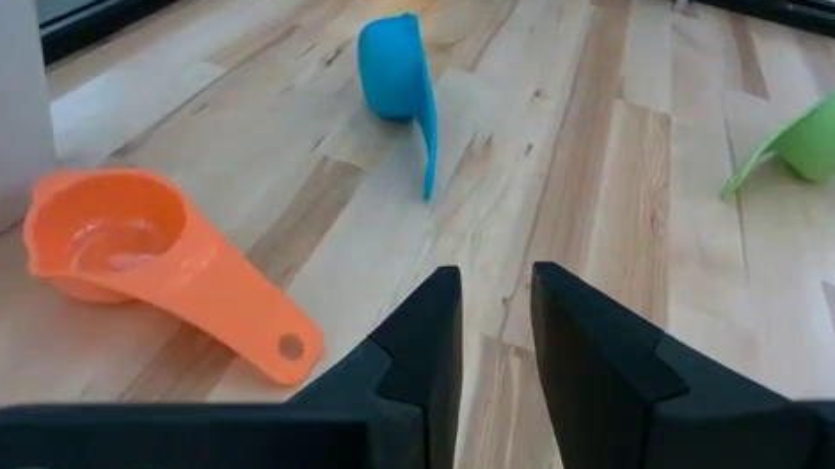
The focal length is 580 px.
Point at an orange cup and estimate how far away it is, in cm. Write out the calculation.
Pixel: (123, 244)
Opposite edges: (32, 201), (310, 318)
Span in the image = √((310 − 32)² + (318 − 201)²) = 302 px
Physical span ≈ 12.5 cm
Distance = focal length × physical span / span in the image = 580 × 12.5 / 302 = 24.0 cm
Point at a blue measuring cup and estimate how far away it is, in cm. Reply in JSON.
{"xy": [391, 50], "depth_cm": 34.5}
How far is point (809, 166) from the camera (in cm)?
39.2
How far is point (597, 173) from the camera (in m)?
0.37
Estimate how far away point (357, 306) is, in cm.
26.4
